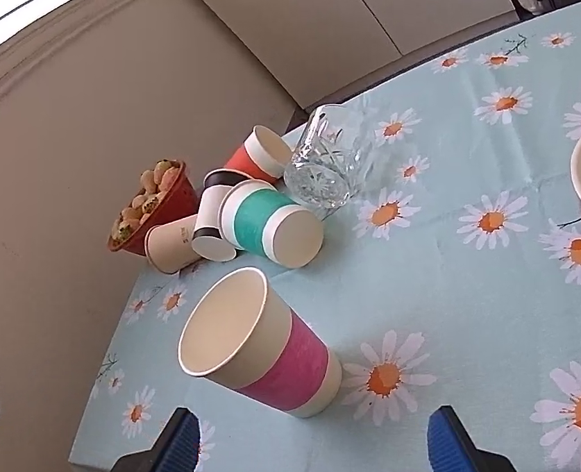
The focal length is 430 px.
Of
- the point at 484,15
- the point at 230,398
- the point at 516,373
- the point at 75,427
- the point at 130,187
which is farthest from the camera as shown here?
the point at 484,15

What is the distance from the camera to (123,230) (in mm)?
611

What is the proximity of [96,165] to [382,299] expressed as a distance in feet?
3.036

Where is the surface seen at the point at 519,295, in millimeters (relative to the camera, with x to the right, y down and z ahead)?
(138, 31, 229)

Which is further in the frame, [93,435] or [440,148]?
[93,435]

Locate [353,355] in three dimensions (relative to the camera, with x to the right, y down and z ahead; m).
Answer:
(0.044, 0.082, 0.286)

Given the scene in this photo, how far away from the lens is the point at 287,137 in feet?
2.108

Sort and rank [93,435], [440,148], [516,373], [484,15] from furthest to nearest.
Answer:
[484,15], [93,435], [440,148], [516,373]

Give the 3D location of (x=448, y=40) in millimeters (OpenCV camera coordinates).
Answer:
(601, -796, 1481)

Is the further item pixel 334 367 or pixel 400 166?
pixel 400 166

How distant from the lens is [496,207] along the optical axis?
0.287 meters

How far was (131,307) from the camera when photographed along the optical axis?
2.069 feet

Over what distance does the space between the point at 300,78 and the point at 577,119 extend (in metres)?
1.594

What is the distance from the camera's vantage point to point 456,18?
1.404m

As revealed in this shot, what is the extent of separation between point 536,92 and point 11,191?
957mm

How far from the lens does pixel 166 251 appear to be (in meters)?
0.536

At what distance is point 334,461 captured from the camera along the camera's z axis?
0.776 ft

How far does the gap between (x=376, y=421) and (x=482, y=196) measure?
185 millimetres

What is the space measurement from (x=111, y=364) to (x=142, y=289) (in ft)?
0.432

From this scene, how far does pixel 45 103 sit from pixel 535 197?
107.6 cm

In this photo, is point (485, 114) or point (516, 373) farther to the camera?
point (485, 114)

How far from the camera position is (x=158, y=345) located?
0.492 metres

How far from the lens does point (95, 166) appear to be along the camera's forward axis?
1.001 metres
